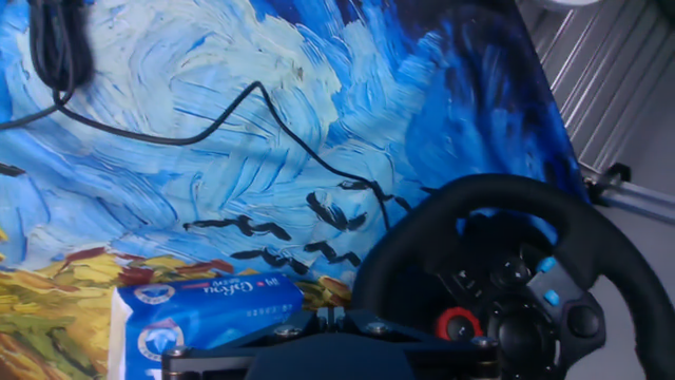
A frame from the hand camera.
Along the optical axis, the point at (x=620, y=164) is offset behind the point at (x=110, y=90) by 0.328 metres.
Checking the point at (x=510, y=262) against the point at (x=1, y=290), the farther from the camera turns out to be the point at (x=510, y=262).
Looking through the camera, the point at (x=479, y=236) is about 0.465 metres away.
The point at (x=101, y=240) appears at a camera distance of 0.326 metres.
